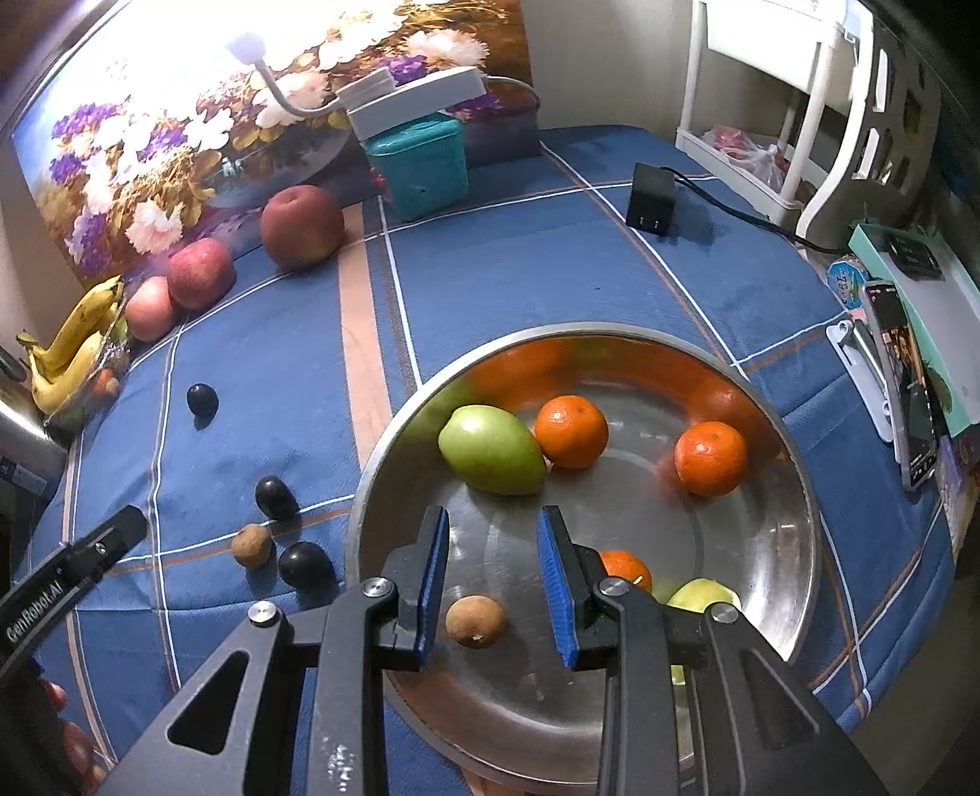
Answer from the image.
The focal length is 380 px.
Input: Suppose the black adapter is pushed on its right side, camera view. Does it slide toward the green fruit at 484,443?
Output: yes
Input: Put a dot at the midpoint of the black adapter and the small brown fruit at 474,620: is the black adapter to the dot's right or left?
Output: right
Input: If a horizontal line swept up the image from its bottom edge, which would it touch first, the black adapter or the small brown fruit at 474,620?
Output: the small brown fruit
